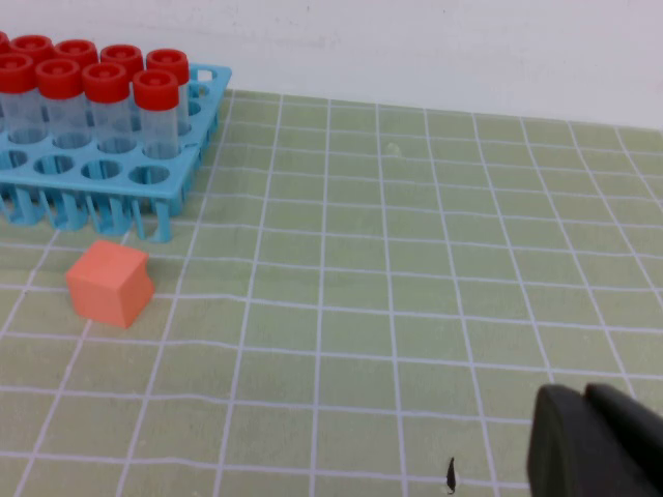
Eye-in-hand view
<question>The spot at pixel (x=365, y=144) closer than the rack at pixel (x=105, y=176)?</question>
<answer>no</answer>
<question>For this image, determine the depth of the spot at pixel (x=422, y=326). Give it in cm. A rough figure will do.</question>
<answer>40</answer>
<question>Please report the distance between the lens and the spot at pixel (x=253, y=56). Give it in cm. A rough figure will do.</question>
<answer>60</answer>
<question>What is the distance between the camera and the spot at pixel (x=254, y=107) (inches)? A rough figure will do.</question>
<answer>23</answer>
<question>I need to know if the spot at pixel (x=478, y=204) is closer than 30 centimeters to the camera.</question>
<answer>no</answer>
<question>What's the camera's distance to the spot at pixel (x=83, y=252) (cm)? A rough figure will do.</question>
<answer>42</answer>
